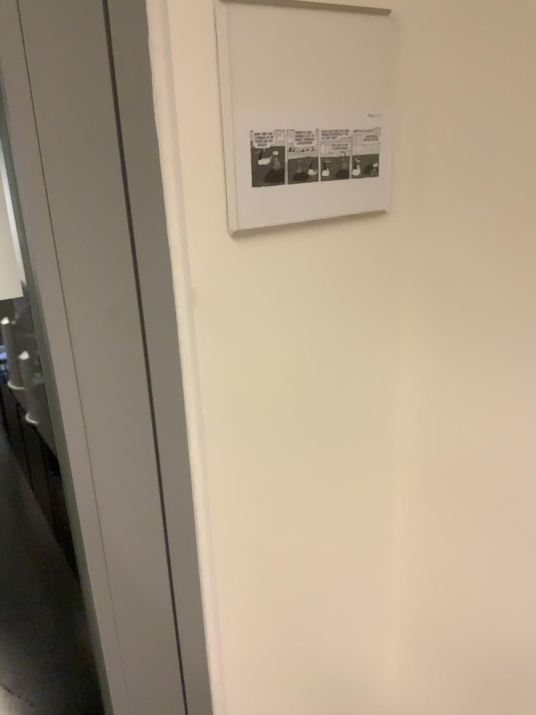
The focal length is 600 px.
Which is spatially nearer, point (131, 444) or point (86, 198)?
point (86, 198)

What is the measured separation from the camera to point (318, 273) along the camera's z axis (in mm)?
697

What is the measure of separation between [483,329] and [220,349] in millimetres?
298

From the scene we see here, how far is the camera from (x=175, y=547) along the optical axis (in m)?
0.72

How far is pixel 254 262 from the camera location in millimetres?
642

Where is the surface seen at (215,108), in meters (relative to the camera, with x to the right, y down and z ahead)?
(-0.05, -0.23, 0.57)

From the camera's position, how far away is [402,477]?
0.86m

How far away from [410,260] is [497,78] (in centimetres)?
23

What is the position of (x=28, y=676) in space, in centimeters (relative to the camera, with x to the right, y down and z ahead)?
(-75, 103, 189)

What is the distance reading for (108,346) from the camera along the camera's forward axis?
60 centimetres

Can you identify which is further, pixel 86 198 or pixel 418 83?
pixel 418 83

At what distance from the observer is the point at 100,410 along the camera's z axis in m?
0.62

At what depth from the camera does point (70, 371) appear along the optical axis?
0.59 m

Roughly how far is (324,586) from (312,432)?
0.25 m

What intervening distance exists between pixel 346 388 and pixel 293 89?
36cm

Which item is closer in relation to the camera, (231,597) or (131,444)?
(131,444)

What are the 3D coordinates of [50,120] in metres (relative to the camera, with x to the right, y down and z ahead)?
(-0.19, -0.20, 0.51)

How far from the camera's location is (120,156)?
552 millimetres

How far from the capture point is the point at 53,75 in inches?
19.9

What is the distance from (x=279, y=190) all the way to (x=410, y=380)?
1.06 ft

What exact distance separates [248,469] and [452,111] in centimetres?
47

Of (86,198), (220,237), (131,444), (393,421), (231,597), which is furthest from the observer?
(393,421)

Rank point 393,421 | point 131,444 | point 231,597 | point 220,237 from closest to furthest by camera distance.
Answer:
1. point 220,237
2. point 131,444
3. point 231,597
4. point 393,421
